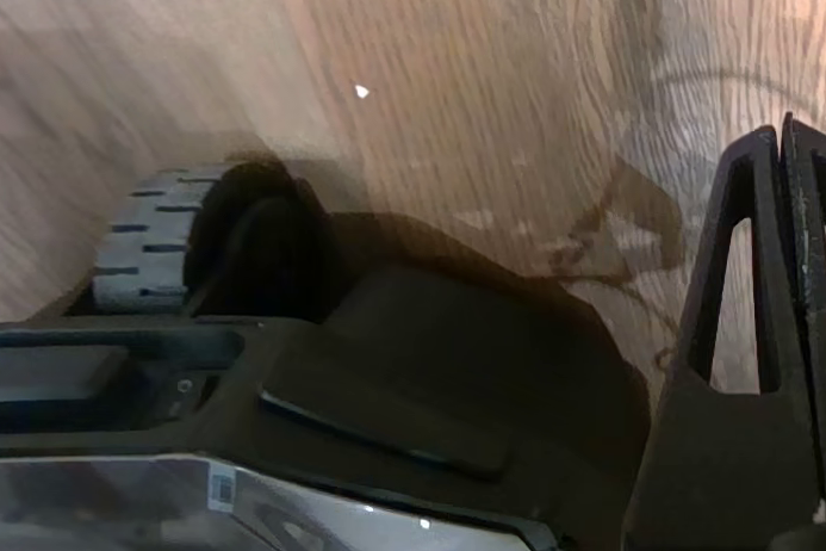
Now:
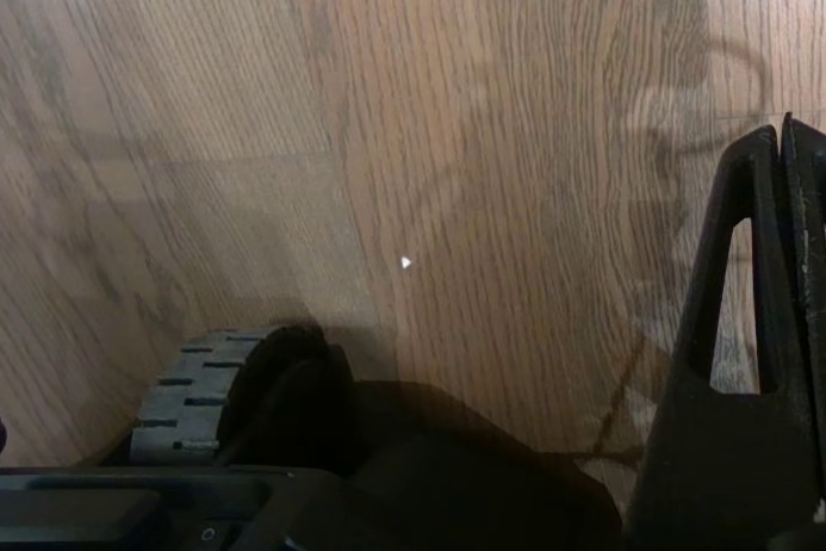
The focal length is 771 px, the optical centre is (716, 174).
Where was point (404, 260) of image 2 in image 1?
[360, 89]
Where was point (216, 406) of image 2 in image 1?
[177, 251]
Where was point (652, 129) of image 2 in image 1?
out of view
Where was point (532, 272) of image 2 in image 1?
[500, 99]
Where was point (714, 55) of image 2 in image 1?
out of view
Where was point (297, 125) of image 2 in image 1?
out of view
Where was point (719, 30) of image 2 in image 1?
out of view
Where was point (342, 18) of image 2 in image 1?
out of view
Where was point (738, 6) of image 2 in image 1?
out of view
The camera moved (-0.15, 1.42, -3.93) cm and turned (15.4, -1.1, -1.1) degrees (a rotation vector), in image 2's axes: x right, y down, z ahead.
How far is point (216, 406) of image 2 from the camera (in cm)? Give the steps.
In image 1: (177, 251)
Lens distortion: small
With the camera's turn undone = (177, 251) rotated by (-15.4, 1.1, 1.1) degrees = (162, 458)
Shift in x = 162 - 216 = -54 px
Pixels from centre = 162 - 716 = -554 px
Depth = (focal length · move right - pixels from centre · move ahead) / shift = (771 · (-0.15) - (-554) · (-3.93)) / (-54) = (-115.65 - 2177.22) / (-54) = -2292.87 / (-54) = 42.5 cm
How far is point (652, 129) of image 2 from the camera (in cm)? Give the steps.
In image 1: out of view, so can't triangulate
Depth by eye ≈ 48.5 cm
